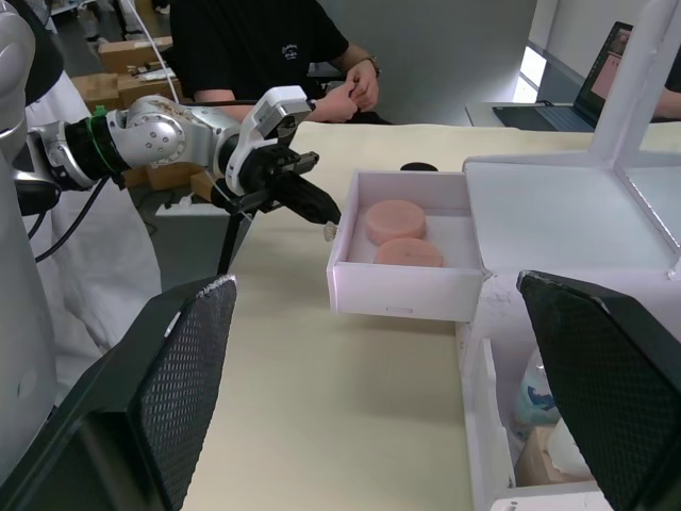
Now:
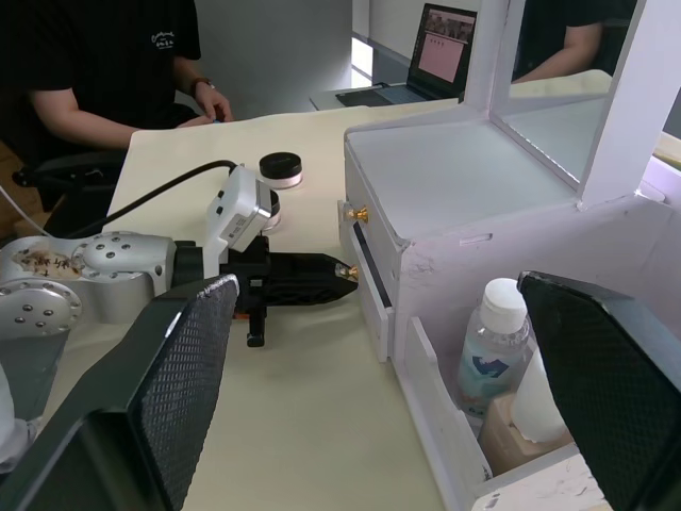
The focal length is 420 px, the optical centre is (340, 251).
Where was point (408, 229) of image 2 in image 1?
[494, 262]
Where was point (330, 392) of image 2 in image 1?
[403, 382]
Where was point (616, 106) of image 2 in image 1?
out of view
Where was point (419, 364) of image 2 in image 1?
[481, 380]
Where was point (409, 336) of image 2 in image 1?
[479, 354]
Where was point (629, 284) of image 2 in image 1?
out of view
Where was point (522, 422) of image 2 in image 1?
[555, 452]
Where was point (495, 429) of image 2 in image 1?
[531, 453]
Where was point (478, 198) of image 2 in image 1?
[573, 248]
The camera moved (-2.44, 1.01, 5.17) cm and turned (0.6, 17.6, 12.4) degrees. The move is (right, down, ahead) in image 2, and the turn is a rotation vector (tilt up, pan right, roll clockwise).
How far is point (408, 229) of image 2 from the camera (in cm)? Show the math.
Match in image 1: (494, 262)
Lens distortion: small
With the camera's turn undone = (494, 262) rotated by (-0.6, -17.6, -12.4) degrees = (359, 248)
Disparity in x = 359 − 408 = -49 px
Pixels from centre = 359 − 340 = 19 px
Depth = (focal length × move right − pixels from centre × move ahead) / disparity = (420 × (-2.44) − 19 × 5.17) / (-49) = (-1024.8 − 98.23) / (-49) = -1123.03 / (-49) = 22.9 cm
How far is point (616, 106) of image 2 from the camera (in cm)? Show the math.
Match in image 1: out of view, so can't triangulate
Depth ≈ 20.7 cm
